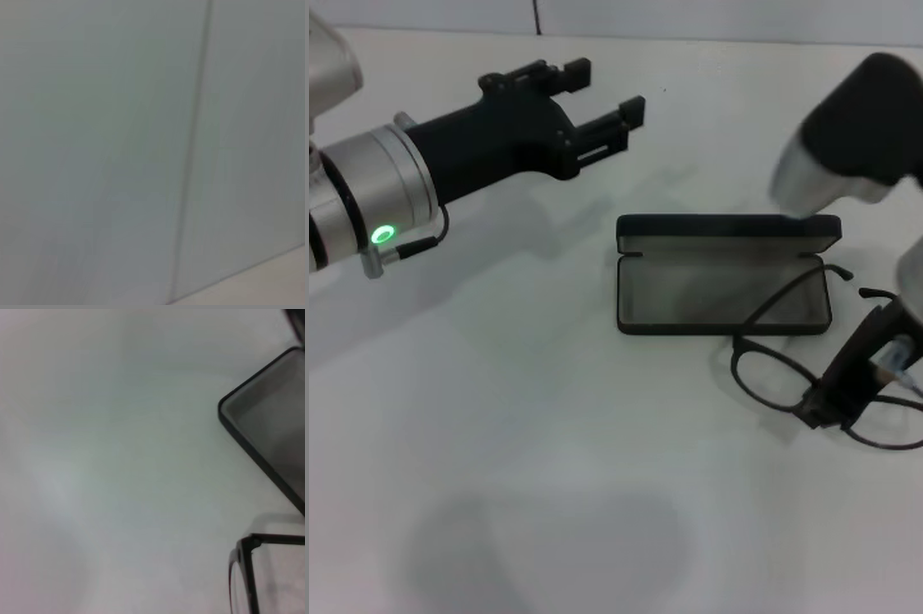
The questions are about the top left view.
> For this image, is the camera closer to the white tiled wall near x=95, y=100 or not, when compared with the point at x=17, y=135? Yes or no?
No.
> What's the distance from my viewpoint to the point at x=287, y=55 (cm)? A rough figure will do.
65 centimetres.
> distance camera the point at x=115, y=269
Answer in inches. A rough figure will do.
19 inches.
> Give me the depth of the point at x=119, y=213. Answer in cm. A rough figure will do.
46 centimetres.
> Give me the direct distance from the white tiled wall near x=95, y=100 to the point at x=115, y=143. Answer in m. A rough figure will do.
0.05 metres.
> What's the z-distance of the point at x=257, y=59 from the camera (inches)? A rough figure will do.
24 inches.
